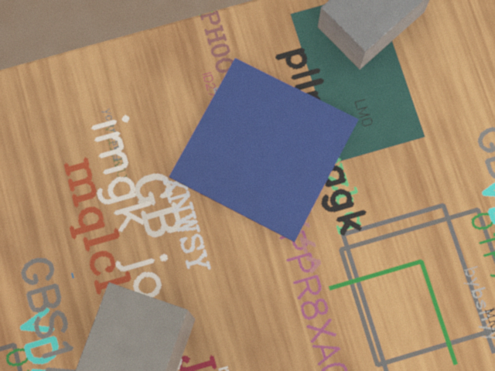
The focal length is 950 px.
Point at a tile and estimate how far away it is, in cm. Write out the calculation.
Pixel: (264, 149)
Edges: (202, 116), (326, 180)
Apparent size = √((326 − 202)² + (180 − 116)²) = 140 px
Real size ≈ 7.8 cm
Distance = focal length × real size ÷ apparent size = 950 × 7.8 ÷ 140 = 52.9 cm
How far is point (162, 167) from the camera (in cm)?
52.9
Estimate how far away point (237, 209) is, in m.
0.521
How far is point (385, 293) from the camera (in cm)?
51.3
